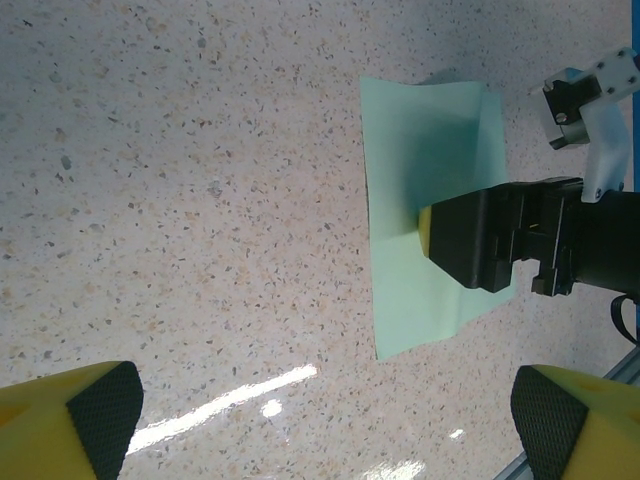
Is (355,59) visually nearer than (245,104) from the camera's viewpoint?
No

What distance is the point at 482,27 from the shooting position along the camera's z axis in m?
0.332

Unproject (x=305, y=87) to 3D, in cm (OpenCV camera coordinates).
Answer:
(-0.8, -8.8, 22.6)

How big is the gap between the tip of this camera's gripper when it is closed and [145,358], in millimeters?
119

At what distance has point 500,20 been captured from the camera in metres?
0.349

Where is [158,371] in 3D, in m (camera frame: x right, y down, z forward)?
(-0.076, 0.062, 0.181)

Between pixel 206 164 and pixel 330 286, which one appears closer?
pixel 206 164

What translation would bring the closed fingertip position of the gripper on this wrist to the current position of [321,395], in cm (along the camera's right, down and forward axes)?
(0.0, 6.1, 14.5)

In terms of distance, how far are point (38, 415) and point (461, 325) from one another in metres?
0.310

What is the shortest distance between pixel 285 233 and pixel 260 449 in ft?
0.395

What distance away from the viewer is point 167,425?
0.603ft

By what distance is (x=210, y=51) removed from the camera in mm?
192

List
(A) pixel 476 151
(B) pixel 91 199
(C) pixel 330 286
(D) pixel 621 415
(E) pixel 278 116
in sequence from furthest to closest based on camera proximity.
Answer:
(A) pixel 476 151 → (C) pixel 330 286 → (E) pixel 278 116 → (B) pixel 91 199 → (D) pixel 621 415

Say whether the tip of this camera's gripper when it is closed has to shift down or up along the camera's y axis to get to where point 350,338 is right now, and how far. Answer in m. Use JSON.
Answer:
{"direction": "down", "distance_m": 0.030}

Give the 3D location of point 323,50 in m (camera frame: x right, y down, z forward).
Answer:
(0.002, -0.114, 0.233)

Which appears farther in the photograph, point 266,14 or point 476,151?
point 476,151

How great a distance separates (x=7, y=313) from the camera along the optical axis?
14.8 cm

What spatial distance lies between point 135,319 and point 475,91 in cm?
30.9

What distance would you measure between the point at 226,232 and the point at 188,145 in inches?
1.82

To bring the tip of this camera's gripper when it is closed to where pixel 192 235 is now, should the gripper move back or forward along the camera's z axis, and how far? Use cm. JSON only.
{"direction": "forward", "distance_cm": 9.6}

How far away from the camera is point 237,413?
0.205 metres

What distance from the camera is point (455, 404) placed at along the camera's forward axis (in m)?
0.321

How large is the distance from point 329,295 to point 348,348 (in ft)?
0.128

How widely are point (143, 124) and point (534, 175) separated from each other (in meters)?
0.369

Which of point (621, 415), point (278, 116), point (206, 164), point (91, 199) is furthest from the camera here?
point (278, 116)

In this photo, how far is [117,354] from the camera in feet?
0.560

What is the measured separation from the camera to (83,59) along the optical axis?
16.0 centimetres
